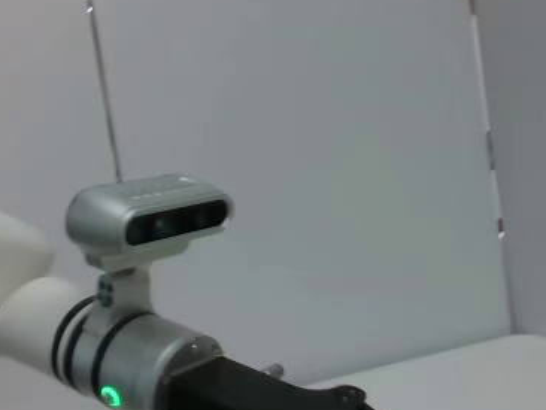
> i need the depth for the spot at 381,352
The distance between the lens and the spot at 381,352 is 95.6 cm.
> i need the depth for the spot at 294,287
The distance between the lens and the spot at 294,287 is 92.4 cm.
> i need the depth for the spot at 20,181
The distance between the lens and the spot at 20,181 is 83.4 cm.
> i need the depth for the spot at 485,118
The distance between the lens and the spot at 485,118 is 98.6 cm.
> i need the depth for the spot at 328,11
The distance between the lens and the spot at 328,11 is 92.3 cm.
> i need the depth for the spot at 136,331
The distance between the lens and the spot at 136,331 is 50.1 cm.
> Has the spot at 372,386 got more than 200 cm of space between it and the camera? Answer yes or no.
no
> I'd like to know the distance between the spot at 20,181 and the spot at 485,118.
The segment joining the spot at 20,181 and the spot at 485,118 has a length of 49.1 cm.
